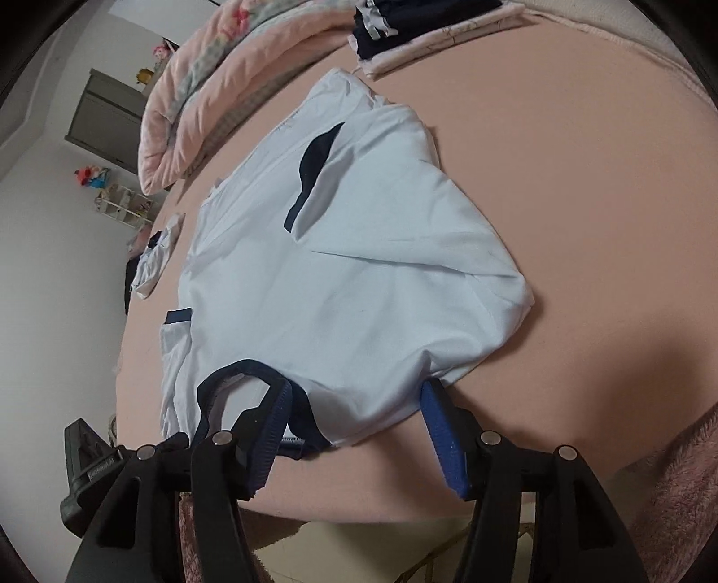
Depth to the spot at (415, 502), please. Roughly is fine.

11 cm

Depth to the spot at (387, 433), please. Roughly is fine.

13 cm

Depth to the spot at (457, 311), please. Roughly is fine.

11 cm

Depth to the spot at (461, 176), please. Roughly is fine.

15 cm

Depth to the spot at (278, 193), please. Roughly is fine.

27 cm

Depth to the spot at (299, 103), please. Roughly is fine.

38 cm

